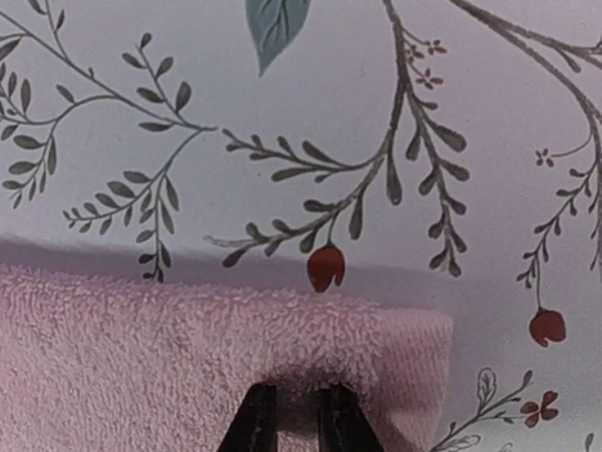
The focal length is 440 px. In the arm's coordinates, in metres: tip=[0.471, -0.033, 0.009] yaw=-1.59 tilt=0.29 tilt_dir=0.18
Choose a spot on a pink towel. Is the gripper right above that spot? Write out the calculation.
Pink towel: pixel (23, 376)
Where the gripper would land: (299, 392)
Offset right in the picture ≈ -0.072 m
Offset up in the picture ≈ 0.001 m
Picture right, in the arm's axes = (cos(yaw), sin(yaw)) = (cos(-1.59), sin(-1.59)) = (-0.019, -1.000)
Picture up, in the arm's axes = (-sin(yaw), cos(yaw)) = (1.000, -0.019)
Move = offset right × picture right + offset up × picture up = -0.072 × (-0.019, -1.000) + 0.001 × (1.000, -0.019) = (0.002, 0.072) m
Target = tip + move = (0.471, -0.033) + (0.002, 0.072) = (0.473, 0.039) m
Length of the move = √(0.002² + 0.072²) = 0.072 m
Lined up (within 0.02 m)? 0.072 ≥ 0.02, so no
